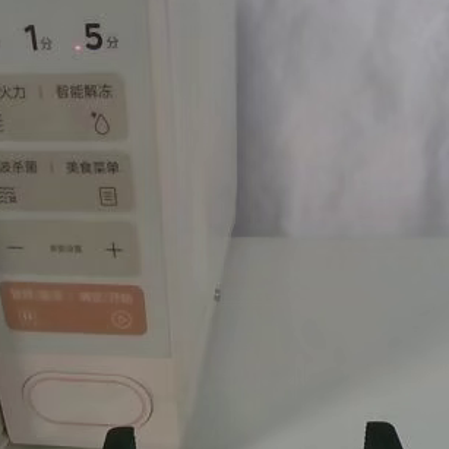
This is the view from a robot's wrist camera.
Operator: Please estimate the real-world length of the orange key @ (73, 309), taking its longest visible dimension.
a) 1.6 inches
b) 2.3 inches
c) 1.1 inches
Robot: b
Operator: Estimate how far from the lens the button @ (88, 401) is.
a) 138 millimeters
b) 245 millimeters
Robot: b
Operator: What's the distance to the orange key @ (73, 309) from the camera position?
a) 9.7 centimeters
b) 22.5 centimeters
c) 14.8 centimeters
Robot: b
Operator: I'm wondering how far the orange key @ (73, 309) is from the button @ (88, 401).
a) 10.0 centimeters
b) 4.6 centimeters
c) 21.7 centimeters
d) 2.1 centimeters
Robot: b
